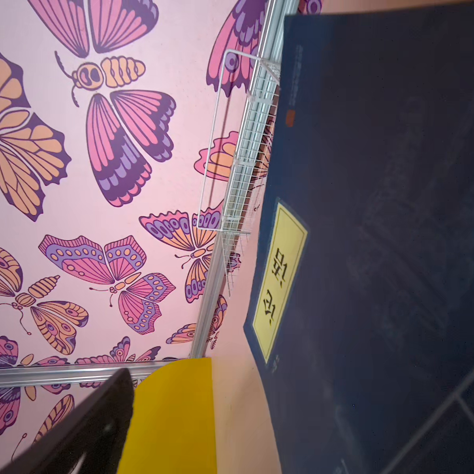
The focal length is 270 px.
- fingertip approach distance the yellow title label at (289, 232): 63mm
- TCP vertical move in camera frame for the yellow title label at (289, 232): Up
- side shift to align with the yellow title label at (289, 232): 12mm right
